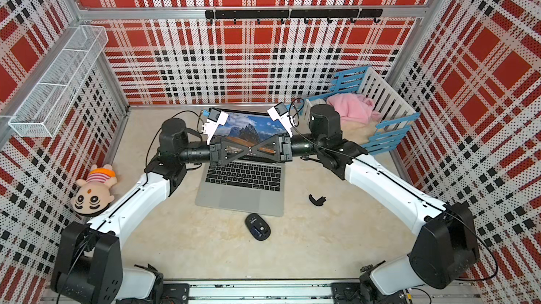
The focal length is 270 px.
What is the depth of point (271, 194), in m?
0.960
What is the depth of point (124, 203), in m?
0.502
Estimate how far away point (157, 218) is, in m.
0.896
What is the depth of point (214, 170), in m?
1.010
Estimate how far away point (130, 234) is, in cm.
49.8
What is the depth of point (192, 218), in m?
0.905
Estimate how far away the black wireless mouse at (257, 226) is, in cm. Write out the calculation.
Opposite edges: (246, 216), (268, 237)
Real span ≈ 9.6 cm
Span in pixels = √((268 - 246)² + (237 - 216)²) = 30 px
Depth = focal length × real span / span in pixels = 270 × 9.6 / 30 = 86.4 cm
